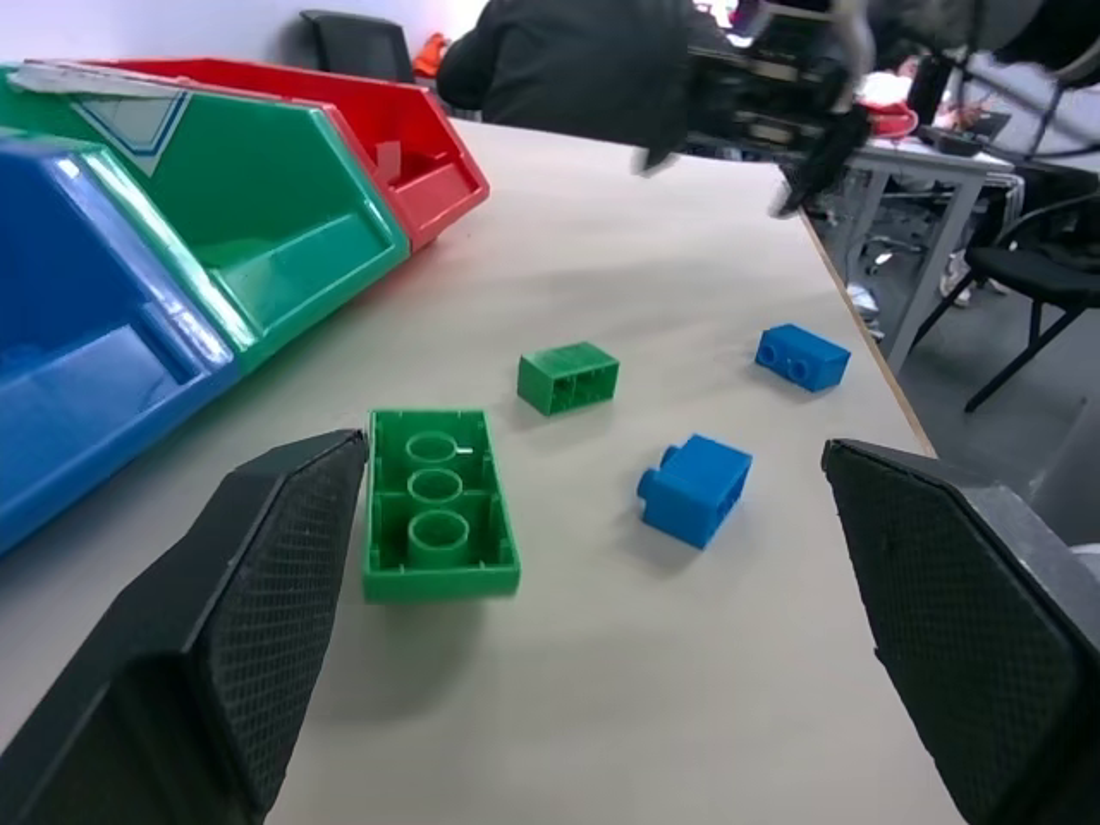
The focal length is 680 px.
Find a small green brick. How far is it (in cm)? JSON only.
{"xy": [562, 378], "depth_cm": 24.5}
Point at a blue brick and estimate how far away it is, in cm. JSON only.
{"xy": [690, 497], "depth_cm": 18.7}
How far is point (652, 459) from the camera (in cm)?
22.9
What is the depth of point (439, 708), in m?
0.138
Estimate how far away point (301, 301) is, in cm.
22.5
